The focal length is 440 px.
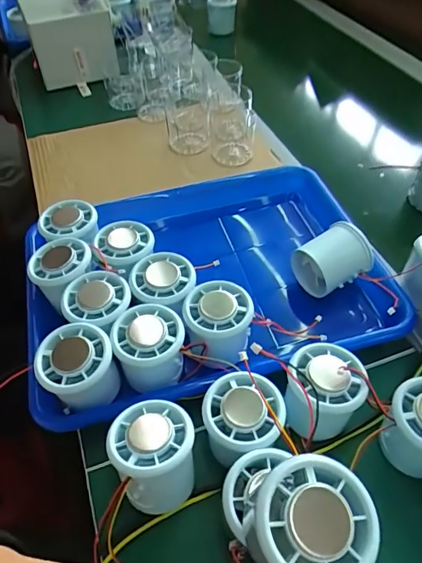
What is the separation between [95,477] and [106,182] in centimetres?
55.1

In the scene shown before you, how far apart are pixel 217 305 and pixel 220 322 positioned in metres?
0.02

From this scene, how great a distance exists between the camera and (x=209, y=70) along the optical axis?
666 millimetres

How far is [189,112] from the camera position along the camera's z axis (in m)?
0.67

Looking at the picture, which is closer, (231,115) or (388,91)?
(231,115)

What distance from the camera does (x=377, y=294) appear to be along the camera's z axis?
420mm

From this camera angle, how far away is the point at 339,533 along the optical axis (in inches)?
8.06

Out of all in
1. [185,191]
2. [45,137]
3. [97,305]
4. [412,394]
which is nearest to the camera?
[412,394]

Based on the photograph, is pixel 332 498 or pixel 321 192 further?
pixel 321 192

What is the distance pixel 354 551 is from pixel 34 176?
2.100 feet

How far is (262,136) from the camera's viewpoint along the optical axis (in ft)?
1.89

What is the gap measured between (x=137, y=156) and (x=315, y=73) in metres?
0.72

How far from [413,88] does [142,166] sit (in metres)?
0.92

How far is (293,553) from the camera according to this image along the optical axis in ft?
0.66

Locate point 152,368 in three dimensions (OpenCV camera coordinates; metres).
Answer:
(-0.044, 0.065, 0.331)

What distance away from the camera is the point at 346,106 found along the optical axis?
4.251ft

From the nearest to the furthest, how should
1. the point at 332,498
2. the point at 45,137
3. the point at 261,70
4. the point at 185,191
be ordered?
the point at 332,498
the point at 185,191
the point at 45,137
the point at 261,70

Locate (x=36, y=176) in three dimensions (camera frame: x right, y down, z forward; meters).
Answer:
(-0.266, -0.160, 0.668)

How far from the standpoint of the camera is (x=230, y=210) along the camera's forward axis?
0.53 meters

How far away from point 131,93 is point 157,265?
1.431 ft

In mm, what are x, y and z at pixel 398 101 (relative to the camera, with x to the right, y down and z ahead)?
(546, -525, 1287)

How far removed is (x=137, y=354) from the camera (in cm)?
33.2
